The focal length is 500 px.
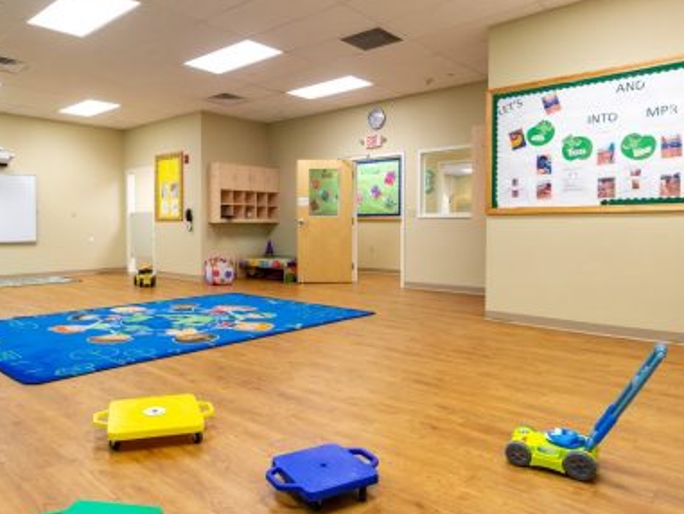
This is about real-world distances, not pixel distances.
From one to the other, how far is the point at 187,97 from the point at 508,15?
460cm

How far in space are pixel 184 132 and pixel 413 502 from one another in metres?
7.90

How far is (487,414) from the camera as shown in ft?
8.66

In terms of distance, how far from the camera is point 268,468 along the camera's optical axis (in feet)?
6.44

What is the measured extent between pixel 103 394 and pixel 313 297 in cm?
398

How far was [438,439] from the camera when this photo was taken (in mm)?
2314

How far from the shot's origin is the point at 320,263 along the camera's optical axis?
26.3 ft

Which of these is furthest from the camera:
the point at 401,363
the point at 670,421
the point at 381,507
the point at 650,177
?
the point at 650,177

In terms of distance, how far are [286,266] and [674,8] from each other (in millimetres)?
5675

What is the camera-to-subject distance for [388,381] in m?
3.12

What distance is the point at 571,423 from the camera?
2558mm

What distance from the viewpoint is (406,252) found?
7.72 metres

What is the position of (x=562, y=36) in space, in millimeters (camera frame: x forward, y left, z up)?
(4744, -1940, 1979)

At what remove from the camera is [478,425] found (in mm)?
2497

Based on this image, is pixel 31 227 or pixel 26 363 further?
pixel 31 227

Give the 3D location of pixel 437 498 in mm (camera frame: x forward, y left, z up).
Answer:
(1814, -317, -839)

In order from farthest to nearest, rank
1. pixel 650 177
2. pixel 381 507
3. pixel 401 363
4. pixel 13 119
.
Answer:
pixel 13 119
pixel 650 177
pixel 401 363
pixel 381 507

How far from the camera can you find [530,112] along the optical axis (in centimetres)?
492

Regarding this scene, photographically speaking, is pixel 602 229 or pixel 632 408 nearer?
pixel 632 408

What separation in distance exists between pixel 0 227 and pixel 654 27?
9.06m

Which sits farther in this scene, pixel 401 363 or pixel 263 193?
pixel 263 193

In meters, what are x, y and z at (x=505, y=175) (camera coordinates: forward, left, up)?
(5.09, -1.55, 0.80)

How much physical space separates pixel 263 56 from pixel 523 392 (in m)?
4.56
